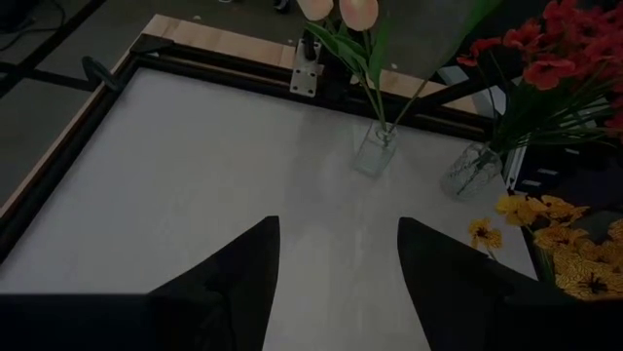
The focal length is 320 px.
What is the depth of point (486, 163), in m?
0.504
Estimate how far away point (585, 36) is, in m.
0.303
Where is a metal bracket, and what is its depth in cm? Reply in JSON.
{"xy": [304, 83], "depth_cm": 62.1}
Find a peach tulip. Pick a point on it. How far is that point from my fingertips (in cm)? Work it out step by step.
Where the fingertips would meet: pixel (342, 233), depth ≈ 11.0 cm
Peach tulip: pixel (362, 22), depth ≈ 28.9 cm
Ahead = object depth - fingertip depth = 28.9 - 11.0 = 17.9 cm
Right of the fingertips ≈ 3.5 cm
Down from the fingertips ≈ -16.2 cm
Straight-line distance = √(ahead² + right² + down²) = √(17.9² + 3.5² + (-16.2)²) = 24.4 cm
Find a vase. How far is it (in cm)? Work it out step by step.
Position in the image: (474, 170)
Opposite edges: (448, 195), (493, 150)
Apparent size = √((493 - 448)² + (195 - 150)²) = 64 px
True size ≈ 11.0 cm
Depth = focal length · true size / apparent size = 320 · 11.0 / 64 = 55.0 cm
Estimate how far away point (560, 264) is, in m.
0.227
